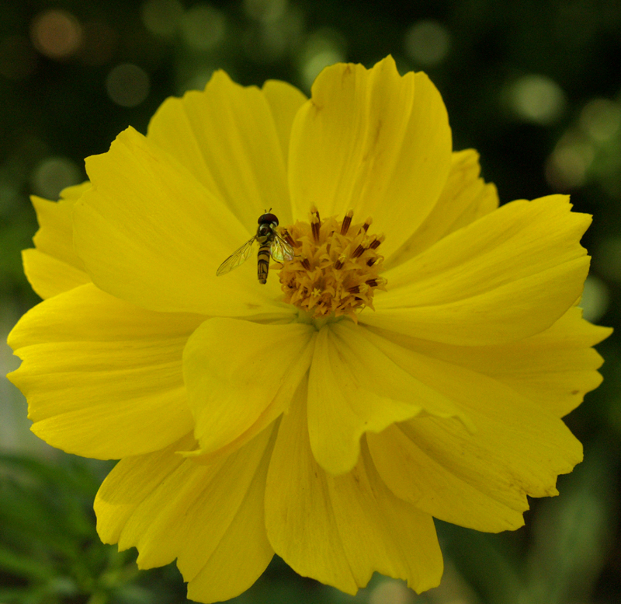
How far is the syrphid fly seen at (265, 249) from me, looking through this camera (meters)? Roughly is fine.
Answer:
0.10 meters.
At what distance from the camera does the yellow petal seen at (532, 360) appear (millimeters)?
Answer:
104 millimeters.
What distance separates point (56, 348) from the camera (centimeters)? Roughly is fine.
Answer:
10 centimeters.
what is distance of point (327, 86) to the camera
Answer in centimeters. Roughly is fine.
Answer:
11 centimeters.
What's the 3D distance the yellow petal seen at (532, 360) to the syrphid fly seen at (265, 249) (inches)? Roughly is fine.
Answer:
1 inch.
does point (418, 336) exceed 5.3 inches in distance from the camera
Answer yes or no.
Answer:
No.
